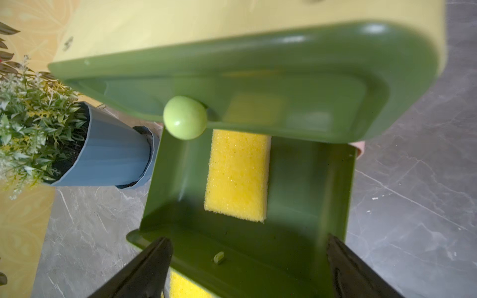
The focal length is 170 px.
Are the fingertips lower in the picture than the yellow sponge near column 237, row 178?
Yes
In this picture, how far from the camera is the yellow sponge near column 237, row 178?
About 6.9 inches
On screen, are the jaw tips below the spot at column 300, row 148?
Yes
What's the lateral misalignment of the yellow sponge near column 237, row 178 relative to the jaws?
Left 0.3 inches
